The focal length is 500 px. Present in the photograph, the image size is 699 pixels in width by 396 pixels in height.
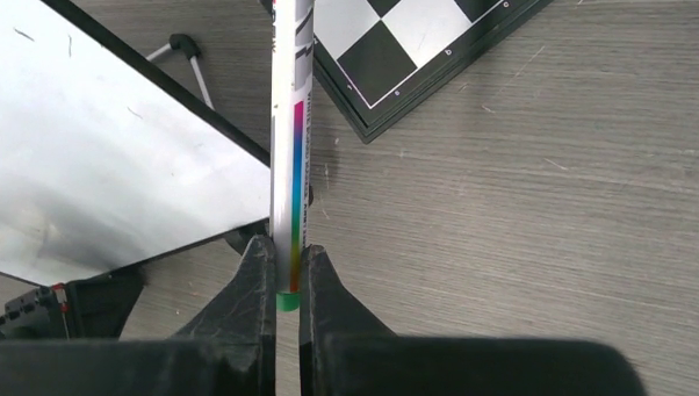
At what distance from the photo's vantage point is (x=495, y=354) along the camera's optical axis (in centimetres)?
3.6

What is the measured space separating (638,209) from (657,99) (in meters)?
0.057

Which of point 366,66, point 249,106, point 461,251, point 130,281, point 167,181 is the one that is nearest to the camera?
point 167,181

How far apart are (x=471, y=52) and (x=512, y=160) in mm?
66

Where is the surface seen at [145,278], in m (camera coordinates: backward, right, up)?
(-0.425, -0.178, -0.070)

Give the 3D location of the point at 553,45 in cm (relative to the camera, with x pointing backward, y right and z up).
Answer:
(-27.4, 10.7, 8.0)

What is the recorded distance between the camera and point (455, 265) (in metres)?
0.320

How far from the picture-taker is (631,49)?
262 mm

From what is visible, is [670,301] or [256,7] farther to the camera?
[256,7]

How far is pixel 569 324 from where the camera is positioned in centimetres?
30.3

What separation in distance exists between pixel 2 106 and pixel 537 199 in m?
0.278

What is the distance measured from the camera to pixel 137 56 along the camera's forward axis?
0.640 ft

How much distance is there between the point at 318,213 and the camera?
348 millimetres

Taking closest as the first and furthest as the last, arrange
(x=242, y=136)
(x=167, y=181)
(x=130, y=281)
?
(x=242, y=136) < (x=167, y=181) < (x=130, y=281)

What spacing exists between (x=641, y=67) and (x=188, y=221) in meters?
0.263

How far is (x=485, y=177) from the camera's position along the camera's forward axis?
0.989 ft

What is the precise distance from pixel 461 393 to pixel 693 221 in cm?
28.8

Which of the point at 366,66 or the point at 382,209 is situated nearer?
the point at 366,66

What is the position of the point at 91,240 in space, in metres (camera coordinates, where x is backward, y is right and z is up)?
(-0.336, -0.181, -0.030)

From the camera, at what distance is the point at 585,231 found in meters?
0.289

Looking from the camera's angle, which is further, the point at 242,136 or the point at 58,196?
the point at 58,196

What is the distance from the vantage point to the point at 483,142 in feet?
0.978

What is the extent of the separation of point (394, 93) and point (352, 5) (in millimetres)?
56
